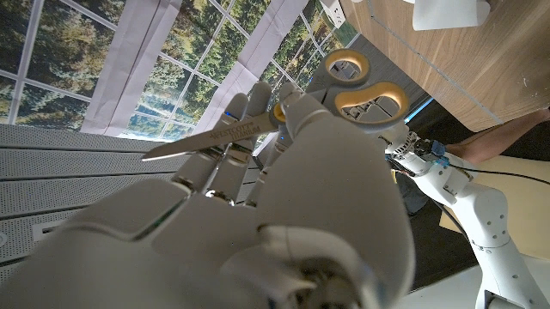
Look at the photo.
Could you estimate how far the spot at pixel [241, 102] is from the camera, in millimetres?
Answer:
139 mm.
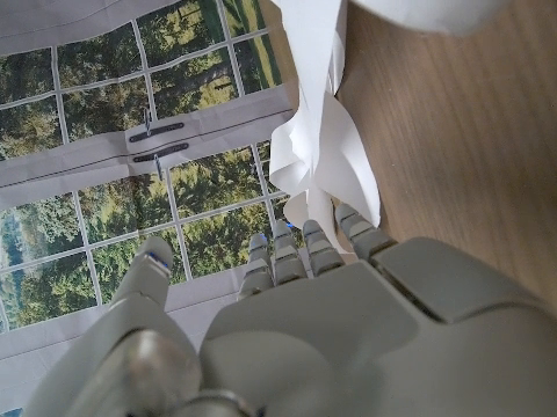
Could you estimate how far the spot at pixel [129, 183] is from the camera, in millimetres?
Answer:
533 mm.
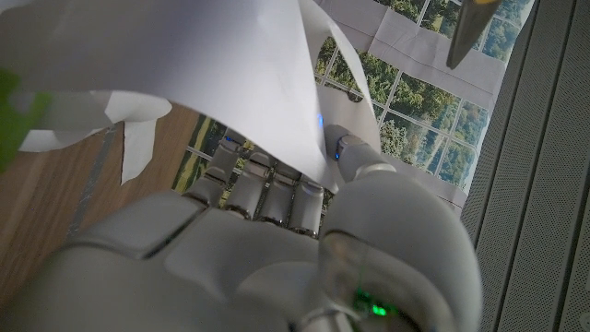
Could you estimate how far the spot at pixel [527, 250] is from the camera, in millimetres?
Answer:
1017 mm.
